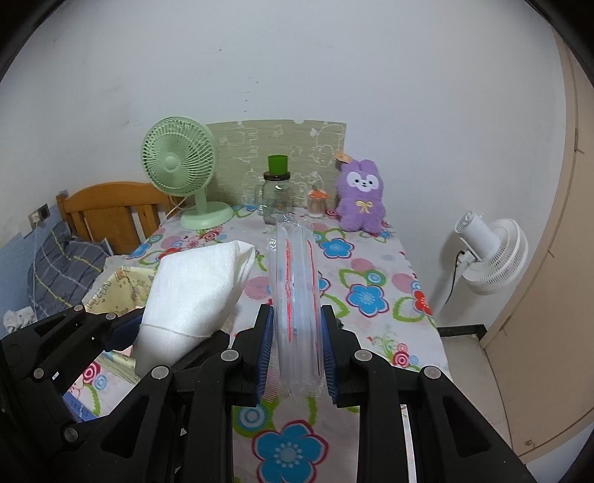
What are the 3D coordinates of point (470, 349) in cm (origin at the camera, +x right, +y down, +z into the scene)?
(106.1, 56.9, 99.2)

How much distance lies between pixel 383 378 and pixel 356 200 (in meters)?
0.57

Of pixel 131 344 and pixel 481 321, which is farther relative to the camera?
pixel 481 321

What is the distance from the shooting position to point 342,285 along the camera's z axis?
1.412 feet

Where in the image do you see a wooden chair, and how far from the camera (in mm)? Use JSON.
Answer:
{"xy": [108, 208], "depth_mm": 767}

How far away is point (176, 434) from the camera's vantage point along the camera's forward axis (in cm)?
4.9

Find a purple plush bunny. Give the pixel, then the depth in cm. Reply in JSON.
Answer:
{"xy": [362, 201], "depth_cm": 58.1}

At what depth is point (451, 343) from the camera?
104.9 cm

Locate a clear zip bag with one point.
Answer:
(297, 290)

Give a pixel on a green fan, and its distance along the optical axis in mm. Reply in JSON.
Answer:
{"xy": [182, 175], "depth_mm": 487}

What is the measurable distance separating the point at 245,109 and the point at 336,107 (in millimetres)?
274

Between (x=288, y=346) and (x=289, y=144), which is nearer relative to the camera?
(x=288, y=346)

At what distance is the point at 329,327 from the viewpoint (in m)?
0.10

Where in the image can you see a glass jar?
(277, 197)

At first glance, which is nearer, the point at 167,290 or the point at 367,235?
the point at 167,290

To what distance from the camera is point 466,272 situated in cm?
62.1

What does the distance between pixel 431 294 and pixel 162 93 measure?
135.1 cm

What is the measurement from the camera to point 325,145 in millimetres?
630

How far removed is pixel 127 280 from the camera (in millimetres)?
311

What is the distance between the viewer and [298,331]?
0.327 ft

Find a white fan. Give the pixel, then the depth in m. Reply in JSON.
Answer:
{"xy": [490, 253], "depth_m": 0.534}

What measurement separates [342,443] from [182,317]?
0.24 m

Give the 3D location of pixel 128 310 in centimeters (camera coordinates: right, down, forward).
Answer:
(-28.9, 9.5, 31.0)
